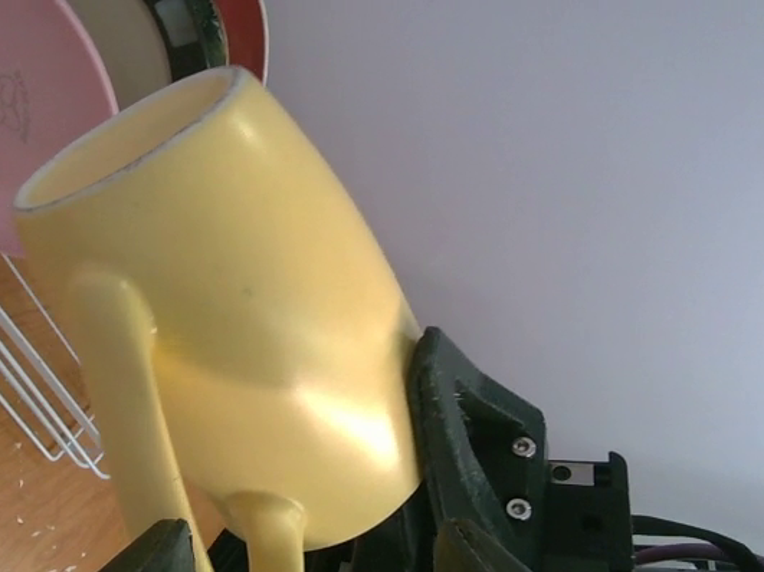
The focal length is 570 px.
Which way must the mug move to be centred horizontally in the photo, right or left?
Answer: Right
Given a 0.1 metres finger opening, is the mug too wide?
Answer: Nope
